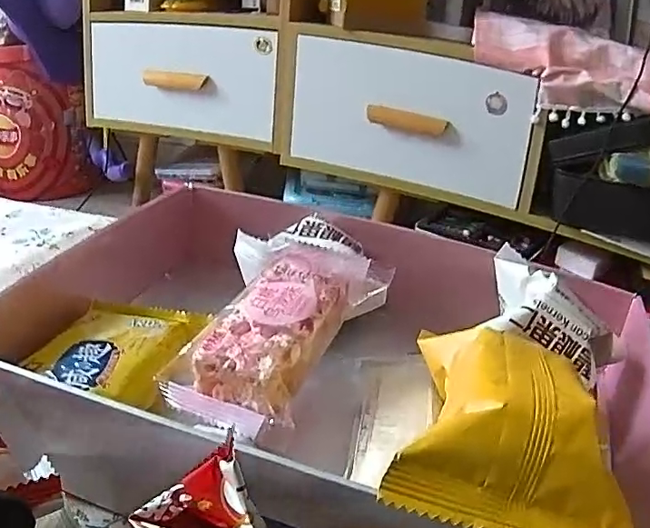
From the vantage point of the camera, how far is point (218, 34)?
1.05m

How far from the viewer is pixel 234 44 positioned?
104.2cm

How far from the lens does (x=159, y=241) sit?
350 mm

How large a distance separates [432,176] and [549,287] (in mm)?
751

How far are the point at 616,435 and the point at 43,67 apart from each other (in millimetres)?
1236

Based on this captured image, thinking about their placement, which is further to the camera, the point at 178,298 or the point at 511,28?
the point at 511,28

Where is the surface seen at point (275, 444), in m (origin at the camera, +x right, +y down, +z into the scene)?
(-0.016, 0.060, 0.219)

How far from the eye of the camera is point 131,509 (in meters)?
0.20

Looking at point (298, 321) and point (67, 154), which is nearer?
point (298, 321)

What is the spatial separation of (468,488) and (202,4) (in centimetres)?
111.3

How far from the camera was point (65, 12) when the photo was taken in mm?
1163

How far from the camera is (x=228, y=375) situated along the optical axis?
0.746ft

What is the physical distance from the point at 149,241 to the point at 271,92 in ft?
2.49

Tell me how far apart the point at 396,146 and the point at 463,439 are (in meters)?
0.88

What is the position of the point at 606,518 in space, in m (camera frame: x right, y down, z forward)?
(0.077, 0.062, 0.158)

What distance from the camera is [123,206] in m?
1.33

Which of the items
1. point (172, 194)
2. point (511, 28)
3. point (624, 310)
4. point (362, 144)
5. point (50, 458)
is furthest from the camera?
point (362, 144)

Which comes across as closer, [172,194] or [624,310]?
[624,310]

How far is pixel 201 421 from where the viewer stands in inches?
8.88

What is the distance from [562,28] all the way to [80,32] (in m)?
0.85

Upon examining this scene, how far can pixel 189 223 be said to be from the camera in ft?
1.22

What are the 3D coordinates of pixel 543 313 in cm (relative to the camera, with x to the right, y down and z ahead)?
(8.8, 1.7, 26.2)

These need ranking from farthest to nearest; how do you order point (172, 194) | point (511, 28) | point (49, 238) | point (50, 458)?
point (511, 28), point (49, 238), point (172, 194), point (50, 458)
